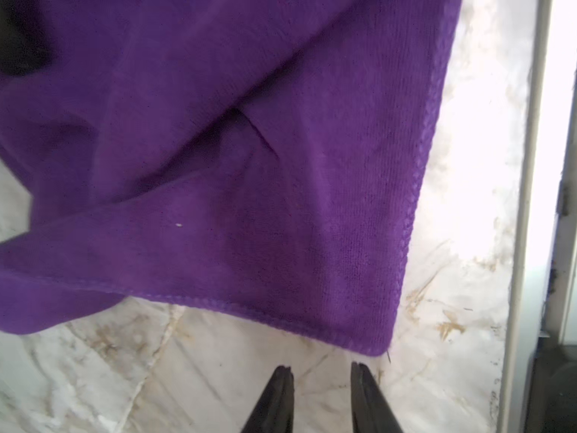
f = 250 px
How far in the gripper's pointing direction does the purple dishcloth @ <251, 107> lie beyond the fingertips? Around 4.8 cm to go.
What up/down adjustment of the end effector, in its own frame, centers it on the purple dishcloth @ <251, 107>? You'd move 8.4 cm up.
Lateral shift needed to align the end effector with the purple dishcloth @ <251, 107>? About 2.9 cm left, I think.
